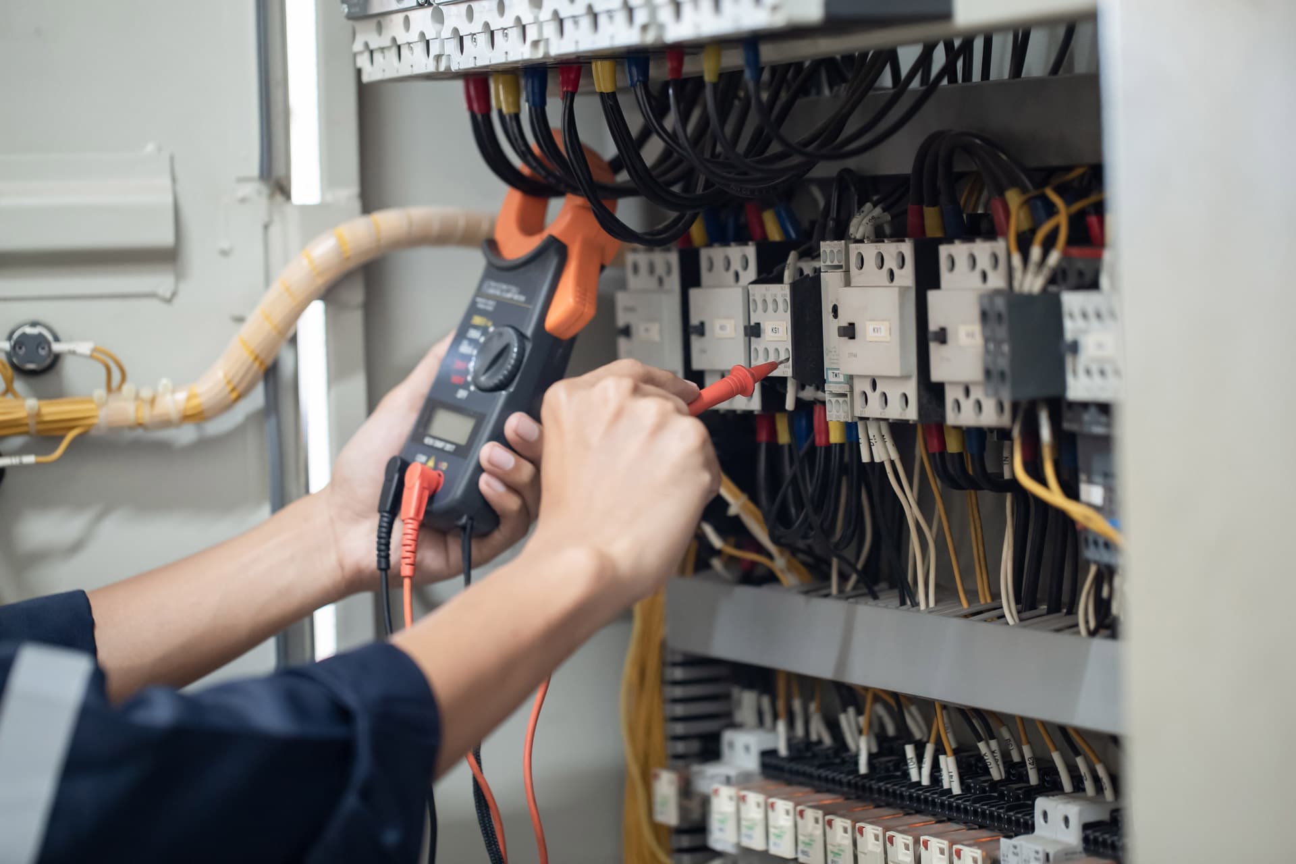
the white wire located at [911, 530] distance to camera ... 117.5cm
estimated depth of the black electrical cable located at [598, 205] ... 111.2cm
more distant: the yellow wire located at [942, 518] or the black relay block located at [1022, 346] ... the yellow wire
